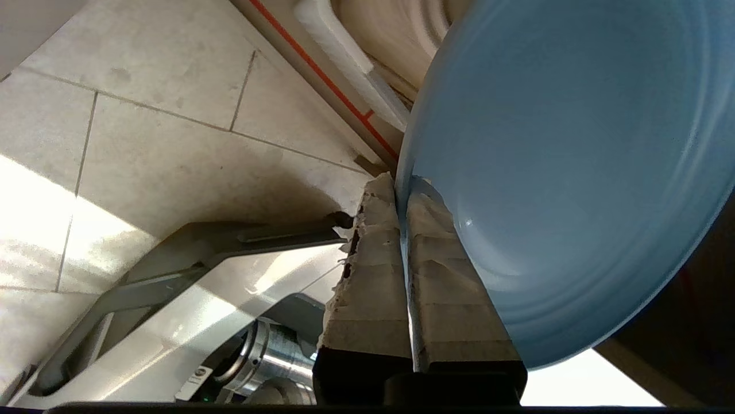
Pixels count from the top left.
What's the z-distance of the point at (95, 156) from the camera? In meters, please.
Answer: 0.535
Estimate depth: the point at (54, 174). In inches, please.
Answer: 20.6
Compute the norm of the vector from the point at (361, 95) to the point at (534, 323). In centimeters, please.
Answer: 46.2
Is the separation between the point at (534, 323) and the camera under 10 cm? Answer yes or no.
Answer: no
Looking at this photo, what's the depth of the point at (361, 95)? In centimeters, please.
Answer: 58.0
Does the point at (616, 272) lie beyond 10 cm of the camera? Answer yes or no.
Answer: yes
